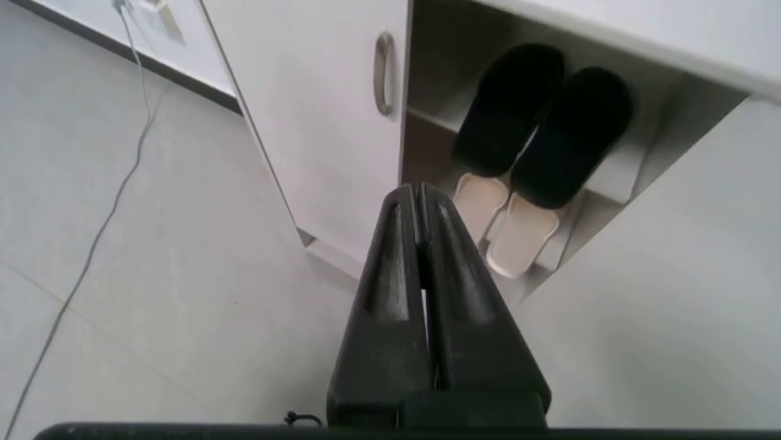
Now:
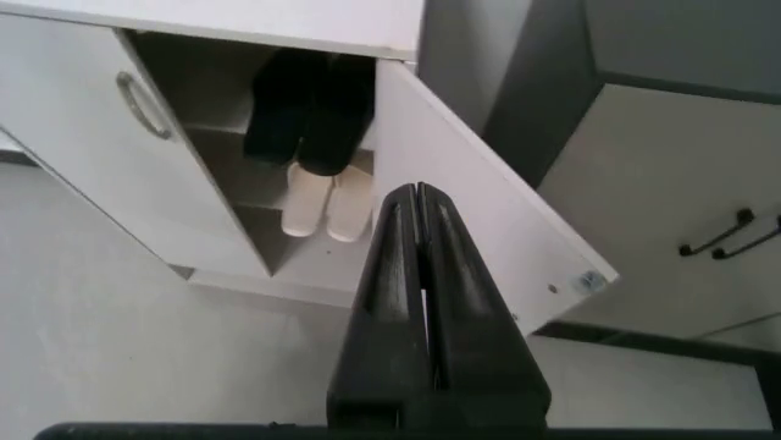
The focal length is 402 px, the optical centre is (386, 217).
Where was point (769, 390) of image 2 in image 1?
out of view
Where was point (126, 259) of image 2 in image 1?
[258, 208]
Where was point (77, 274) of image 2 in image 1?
[214, 208]
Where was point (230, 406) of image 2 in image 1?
[311, 387]
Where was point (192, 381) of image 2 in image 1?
[284, 348]
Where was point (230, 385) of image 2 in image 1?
[317, 366]
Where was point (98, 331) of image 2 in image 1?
[217, 268]
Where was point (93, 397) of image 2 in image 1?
[196, 327]
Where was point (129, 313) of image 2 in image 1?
[248, 261]
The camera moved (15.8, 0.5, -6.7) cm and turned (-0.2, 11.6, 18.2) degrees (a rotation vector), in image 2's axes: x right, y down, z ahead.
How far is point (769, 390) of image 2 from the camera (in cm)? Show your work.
Match in image 1: out of view, so can't triangulate
Depth: about 103.1 cm
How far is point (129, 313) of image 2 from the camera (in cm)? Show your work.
Match in image 1: (248, 261)
Lens distortion: small
Without the rotation = (248, 261) rotated by (0.2, -11.6, -18.2) degrees = (174, 322)
Parallax in x = 174 - 129 = 45 px
Pixels from centre = 174 - 386 = -212 px
Depth = (focal length * move right - pixels from centre * move ahead) / parallax = (402 * 15.8 - (-212) * (-6.7)) / 45 = (6351.6 - 1420.4) / 45 = 4931.2 / 45 = 109.6 cm
